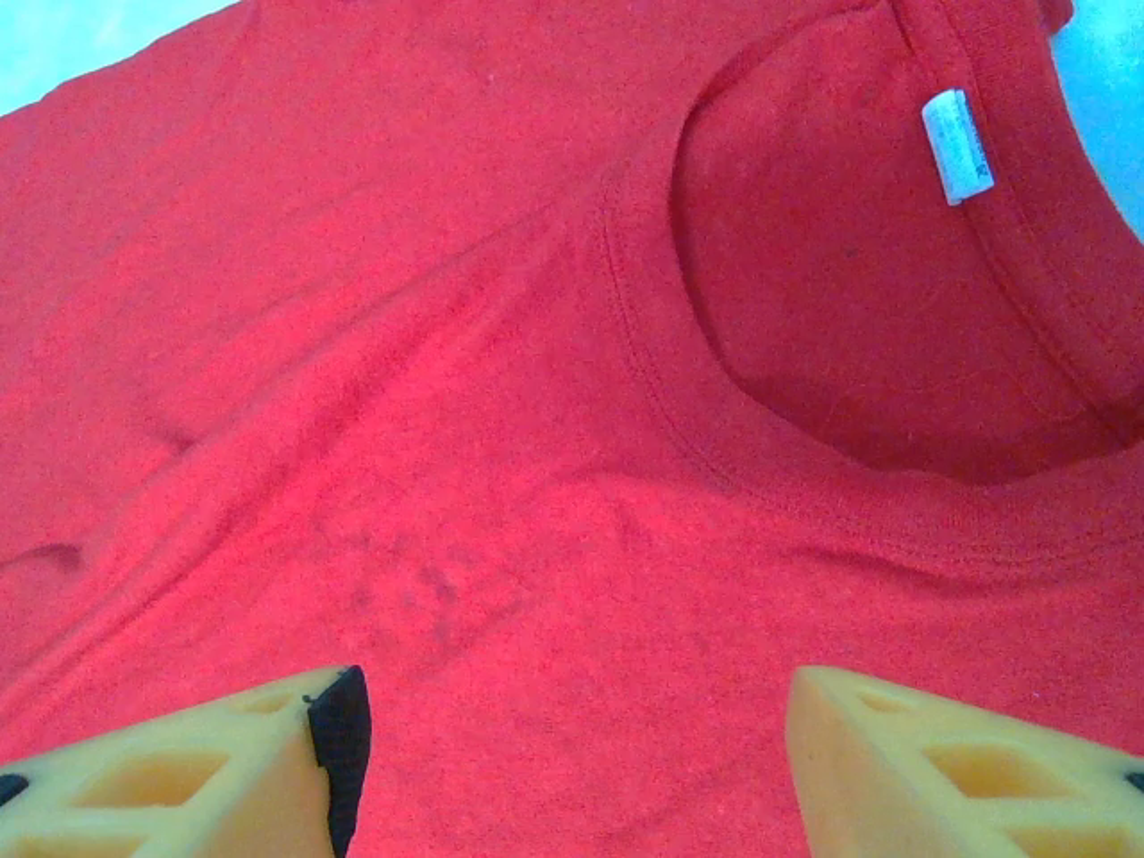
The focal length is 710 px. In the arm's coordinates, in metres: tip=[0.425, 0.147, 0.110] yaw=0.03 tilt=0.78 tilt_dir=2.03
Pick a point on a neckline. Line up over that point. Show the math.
Neckline: pixel (912, 517)
Spot straight below the gripper: (719, 658)
Offset right in the image ≈ 0.049 m
Offset up in the image ≈ 0.034 m
Image right, in the arm's axes = (cos(yaw), sin(yaw)) = (cos(0.03), sin(0.03)) = (1.000, 0.030)
Image up, in the arm's axes = (-sin(yaw), cos(yaw)) = (-0.030, 1.000)
Move = offset right × image right + offset up × image up = 0.049 × (1.000, 0.030) + 0.034 × (-0.030, 1.000) = (0.048, 0.035) m
New position = tip + move = (0.425, 0.147) + (0.048, 0.035) = (0.473, 0.182) m
Distance to move = √(0.048² + 0.035²) = 0.059 m
Lined up before the move (within 0.02 m)? 0.059 ≥ 0.02, so no
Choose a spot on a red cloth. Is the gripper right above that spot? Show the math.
Red cloth: pixel (367, 388)
Spot straight below the gripper: (719, 658)
Offset right in the image ≈ -0.113 m
Offset up in the image ≈ 0.086 m
Image right, in the arm's axes = (cos(yaw), sin(yaw)) = (cos(0.03), sin(0.03)) = (1.000, 0.030)
Image up, in the arm's axes = (-sin(yaw), cos(yaw)) = (-0.030, 1.000)
Move = offset right × image right + offset up × image up = -0.113 × (1.000, 0.030) + 0.086 × (-0.030, 1.000) = (-0.116, 0.083) m
New position = tip + move = (0.425, 0.147) + (-0.116, 0.083) = (0.309, 0.230) m
Distance to move = √((-0.116)² + 0.083²) = 0.143 m
Lined up (within 0.02 m)? 0.143 ≥ 0.02, so no
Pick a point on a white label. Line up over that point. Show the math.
White label: pixel (948, 117)
Spot straight below the gripper: (719, 658)
Offset right in the image ≈ 0.069 m
Offset up in the image ≈ 0.136 m
Image right, in the arm's axes = (cos(yaw), sin(yaw)) = (cos(0.03), sin(0.03)) = (1.000, 0.030)
Image up, in the arm's axes = (-sin(yaw), cos(yaw)) = (-0.030, 1.000)
Move = offset right × image right + offset up × image up = 0.069 × (1.000, 0.030) + 0.136 × (-0.030, 1.000) = (0.065, 0.138) m
New position = tip + move = (0.425, 0.147) + (0.065, 0.138) = (0.490, 0.285) m
Distance to move = √(0.065² + 0.138²) = 0.153 m
Lined up before the move (within 0.02 m)? 0.153 ≥ 0.02, so no
